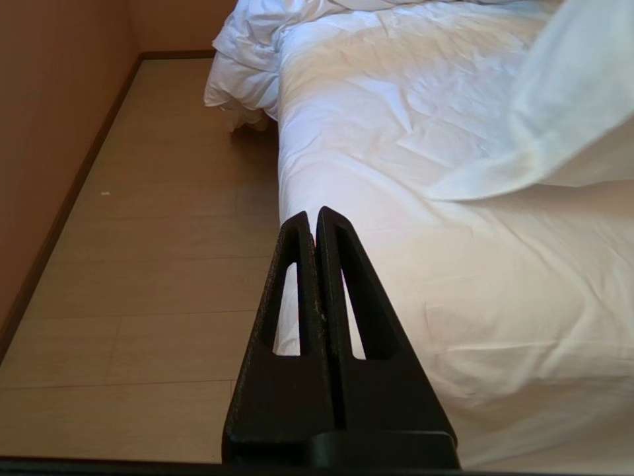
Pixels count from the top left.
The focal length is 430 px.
What's the 3D distance point (209, 336) to point (237, 342)?
Answer: Around 3.0in.
the depth at point (74, 227)?
Answer: Around 52.7in.
Tell me: point (609, 98) or point (237, 342), which is nearer the camera?
Answer: Point (609, 98).
Give the depth of point (519, 166) relative to the camera.
Answer: Around 21.3in.
Point (496, 400) — depth?
Answer: Around 18.4in.
Estimate, in the real 3D scene, the distance from point (496, 400) to point (519, 166).
Answer: Around 10.7in.
